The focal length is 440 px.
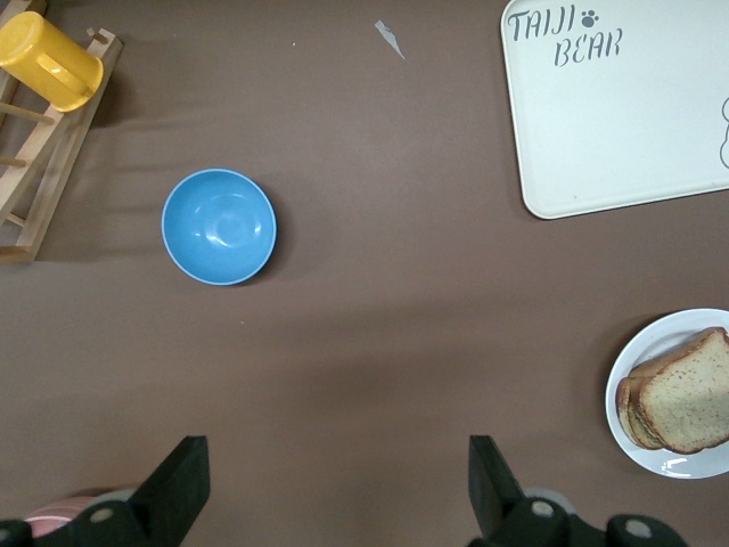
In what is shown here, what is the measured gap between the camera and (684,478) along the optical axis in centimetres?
57.3

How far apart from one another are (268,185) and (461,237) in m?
0.252

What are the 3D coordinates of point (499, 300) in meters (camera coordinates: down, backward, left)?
(0.028, -0.560, -0.167)

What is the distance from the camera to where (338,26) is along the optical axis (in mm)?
530

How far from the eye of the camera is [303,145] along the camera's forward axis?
0.547 m

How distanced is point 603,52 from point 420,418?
1.654 feet

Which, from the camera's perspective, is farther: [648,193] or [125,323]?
[125,323]

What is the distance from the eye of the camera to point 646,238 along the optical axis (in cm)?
54.6

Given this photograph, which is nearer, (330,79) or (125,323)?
(330,79)

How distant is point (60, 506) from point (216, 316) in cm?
32.6

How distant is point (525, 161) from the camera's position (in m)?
0.540

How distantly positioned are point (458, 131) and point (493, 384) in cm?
32.3

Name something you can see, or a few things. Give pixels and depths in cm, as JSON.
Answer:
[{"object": "plate", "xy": [646, 354], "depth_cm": 54.9}]

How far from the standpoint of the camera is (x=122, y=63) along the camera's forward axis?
1.778 feet

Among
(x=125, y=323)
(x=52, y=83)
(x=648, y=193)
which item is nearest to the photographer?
(x=52, y=83)

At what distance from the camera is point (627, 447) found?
1.807 feet

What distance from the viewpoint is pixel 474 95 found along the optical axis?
1.752ft

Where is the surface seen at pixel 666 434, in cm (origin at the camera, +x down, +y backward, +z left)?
(18.6, -52.1, -35.6)
